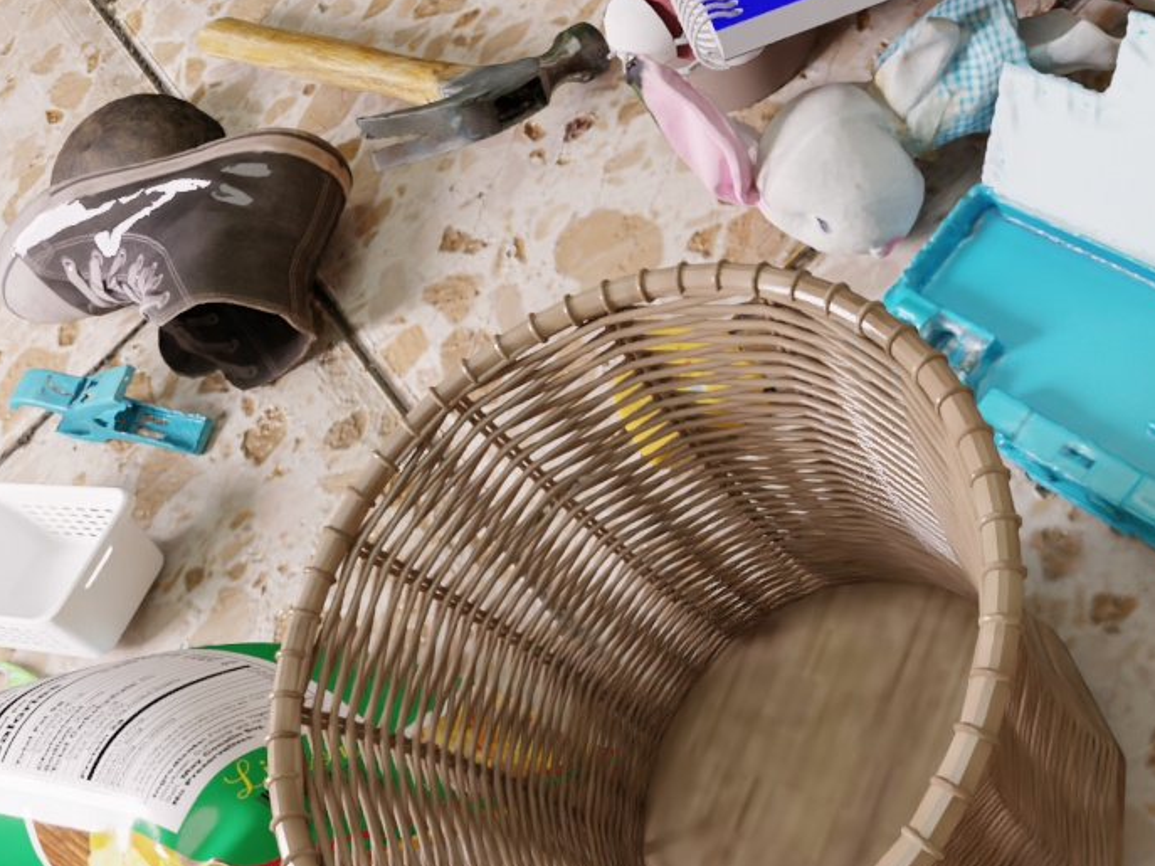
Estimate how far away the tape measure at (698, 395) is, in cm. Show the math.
Edges: (610, 391), (765, 391)
Real size ~ 6.8 cm
Size in pixels = 765 - 610 = 155 px
Focal length ~ 1540 px
Distance from the camera = focal length * real size / size in pixels = 1540 * 6.8 / 155 = 67.6 cm
